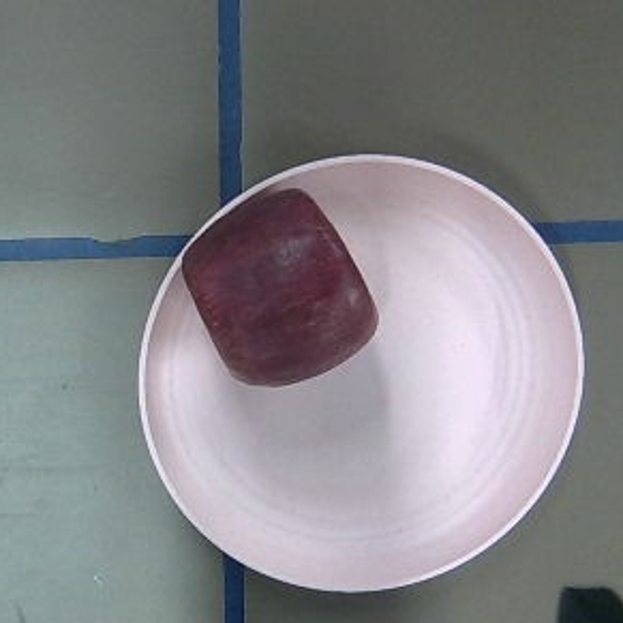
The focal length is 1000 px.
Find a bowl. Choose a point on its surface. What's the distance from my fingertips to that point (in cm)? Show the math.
Where the fingertips would meet: pixel (252, 616), depth: about 15.9 cm
Bowl: pixel (369, 474), depth: about 47.2 cm
Forward = object depth - fingertip depth = 47.2 - 15.9 = 31.3 cm
Right of the fingertips: about 7.8 cm
Down from the fingertips: about 0.9 cm
Total distance = sqrt(forward^2 + right^2 + down^2) = sqrt(31.3^2 + 7.8^2 + 0.9^2) = 32.3 cm
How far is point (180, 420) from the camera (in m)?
0.459
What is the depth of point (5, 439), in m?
0.470
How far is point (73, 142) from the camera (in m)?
0.441
